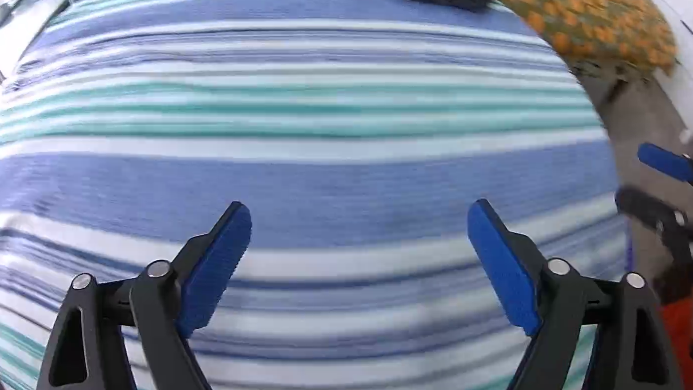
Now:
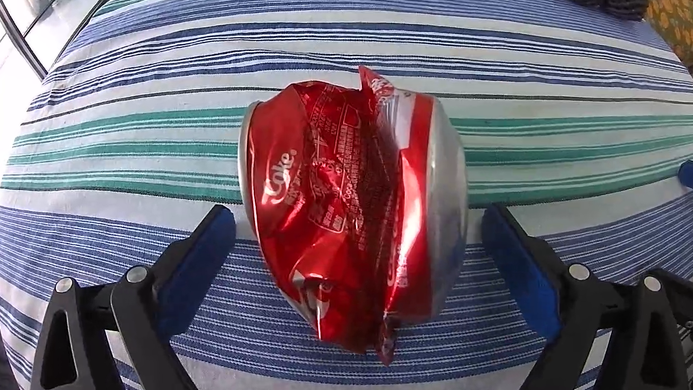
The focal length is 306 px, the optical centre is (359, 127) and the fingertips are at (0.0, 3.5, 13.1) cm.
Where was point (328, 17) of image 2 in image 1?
[197, 27]
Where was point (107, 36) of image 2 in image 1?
[55, 42]
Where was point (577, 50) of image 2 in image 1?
[391, 36]
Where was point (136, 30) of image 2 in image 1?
[75, 38]
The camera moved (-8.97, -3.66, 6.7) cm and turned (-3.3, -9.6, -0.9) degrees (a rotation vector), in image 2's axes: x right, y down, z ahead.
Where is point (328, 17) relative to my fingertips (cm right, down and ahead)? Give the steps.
In image 1: (197, 27)
Lens distortion: too large to triangulate
Estimated depth ≈ 18.9 cm
Right of the camera ≈ -2.0 cm
Down from the camera ≈ -7.1 cm
From the fingertips = (right, down, depth) − fingertips = (-2.0, -7.1, 18.9) − (0.0, 3.5, 13.1) = (-2.0, -10.6, 5.8) cm
Would the fingertips close on that exact spot? no
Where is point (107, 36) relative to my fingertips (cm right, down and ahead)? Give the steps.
In image 1: (55, 42)
Lens distortion: too large to triangulate
Estimated depth ≈ 19.3 cm
Right of the camera ≈ -22.3 cm
Down from the camera ≈ -8.1 cm
From the fingertips = (right, down, depth) − fingertips = (-22.3, -8.1, 19.3) − (0.0, 3.5, 13.1) = (-22.3, -11.6, 6.2) cm
Would the fingertips close on that exact spot? no
